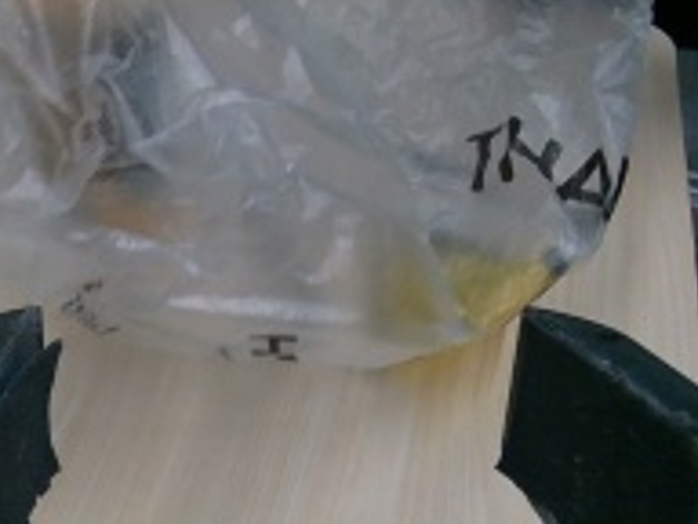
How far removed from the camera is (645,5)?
0.313 m

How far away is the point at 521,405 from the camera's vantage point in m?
0.102

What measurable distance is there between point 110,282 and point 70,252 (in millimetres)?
14

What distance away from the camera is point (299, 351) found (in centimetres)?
24.3

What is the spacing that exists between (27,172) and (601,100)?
0.668 ft

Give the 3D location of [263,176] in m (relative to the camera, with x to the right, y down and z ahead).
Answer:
(-0.024, -0.024, 0.221)

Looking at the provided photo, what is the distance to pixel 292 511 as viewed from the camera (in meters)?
0.263

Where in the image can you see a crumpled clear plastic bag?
(256, 151)

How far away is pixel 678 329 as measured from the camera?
0.347m

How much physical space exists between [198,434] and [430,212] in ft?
0.374

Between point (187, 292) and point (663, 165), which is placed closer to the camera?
point (187, 292)

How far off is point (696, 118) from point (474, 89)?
4.422ft

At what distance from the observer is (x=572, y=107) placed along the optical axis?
312 mm

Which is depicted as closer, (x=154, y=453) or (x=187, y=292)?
(x=187, y=292)

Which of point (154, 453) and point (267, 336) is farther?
point (154, 453)

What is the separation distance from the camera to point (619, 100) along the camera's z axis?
0.307 meters

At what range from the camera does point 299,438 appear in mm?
282

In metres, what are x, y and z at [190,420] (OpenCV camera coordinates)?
(-0.057, 0.058, 0.280)
